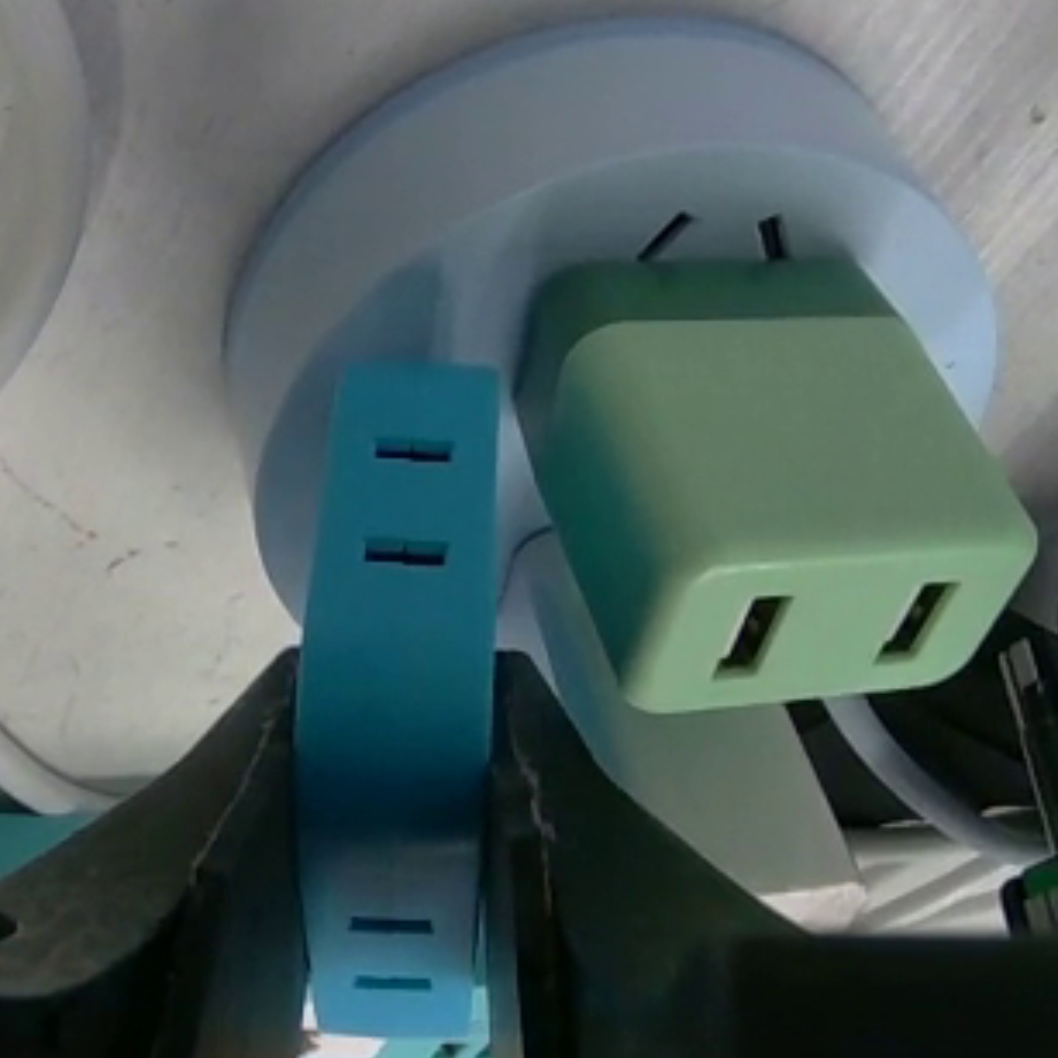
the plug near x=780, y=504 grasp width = 4.5 cm
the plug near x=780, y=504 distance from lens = 13.7 cm
